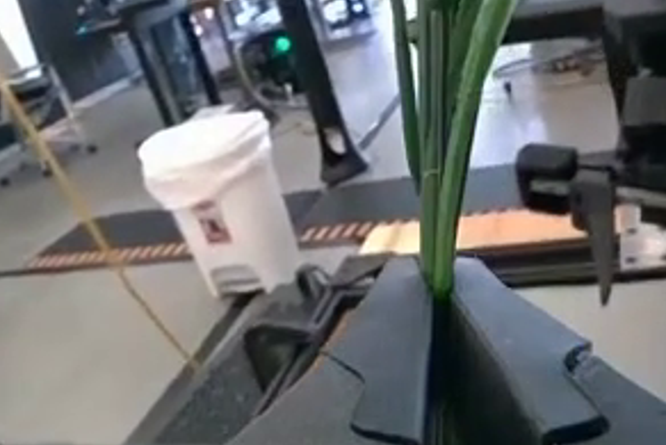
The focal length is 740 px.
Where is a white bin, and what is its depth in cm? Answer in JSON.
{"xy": [210, 179], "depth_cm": 244.6}
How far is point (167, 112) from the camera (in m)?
4.314
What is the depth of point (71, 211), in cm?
406.7
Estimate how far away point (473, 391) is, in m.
0.085
